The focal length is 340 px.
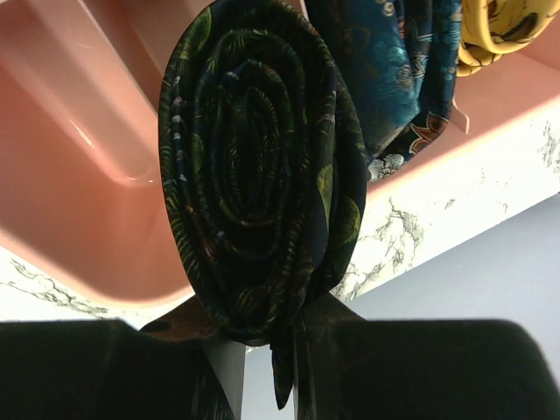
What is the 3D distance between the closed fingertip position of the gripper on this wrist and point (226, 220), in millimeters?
60

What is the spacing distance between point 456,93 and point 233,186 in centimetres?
13.2

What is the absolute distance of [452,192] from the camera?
1.069 feet

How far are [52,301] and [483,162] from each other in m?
0.373

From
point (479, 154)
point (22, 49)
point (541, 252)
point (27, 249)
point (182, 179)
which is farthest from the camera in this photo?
point (541, 252)

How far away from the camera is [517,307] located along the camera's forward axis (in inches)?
15.17

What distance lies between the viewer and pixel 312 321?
0.243 ft

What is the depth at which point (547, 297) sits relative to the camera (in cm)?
38.3

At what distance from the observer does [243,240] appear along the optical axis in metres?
0.093

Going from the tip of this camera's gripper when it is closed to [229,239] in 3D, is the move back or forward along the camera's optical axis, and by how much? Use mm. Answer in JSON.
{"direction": "back", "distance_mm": 58}

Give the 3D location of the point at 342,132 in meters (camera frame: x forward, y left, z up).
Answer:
(0.089, -0.016, 0.020)

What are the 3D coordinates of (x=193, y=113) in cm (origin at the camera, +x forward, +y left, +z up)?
(9.1, 2.3, 2.6)

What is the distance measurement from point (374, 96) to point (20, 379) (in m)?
0.098

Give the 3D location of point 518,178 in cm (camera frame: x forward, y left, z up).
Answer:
(35.1, -24.4, 3.4)

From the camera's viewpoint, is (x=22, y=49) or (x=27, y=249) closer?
(x=27, y=249)

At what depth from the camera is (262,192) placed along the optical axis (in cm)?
9.4

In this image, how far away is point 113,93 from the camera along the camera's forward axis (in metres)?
0.166

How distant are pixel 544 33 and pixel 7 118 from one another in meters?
0.234

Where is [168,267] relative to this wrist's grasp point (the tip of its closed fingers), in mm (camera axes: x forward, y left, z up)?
(9, 47, -6)

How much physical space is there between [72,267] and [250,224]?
0.086 meters

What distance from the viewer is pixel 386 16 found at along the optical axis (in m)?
0.084

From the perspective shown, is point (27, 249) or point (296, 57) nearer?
point (296, 57)

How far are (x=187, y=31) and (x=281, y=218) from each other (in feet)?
0.183

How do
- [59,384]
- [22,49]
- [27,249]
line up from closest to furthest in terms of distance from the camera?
[59,384] → [27,249] → [22,49]

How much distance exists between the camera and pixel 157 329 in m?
0.069

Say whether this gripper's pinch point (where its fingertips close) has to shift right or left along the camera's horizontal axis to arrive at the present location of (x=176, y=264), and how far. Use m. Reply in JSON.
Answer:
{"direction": "left", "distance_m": 0.043}
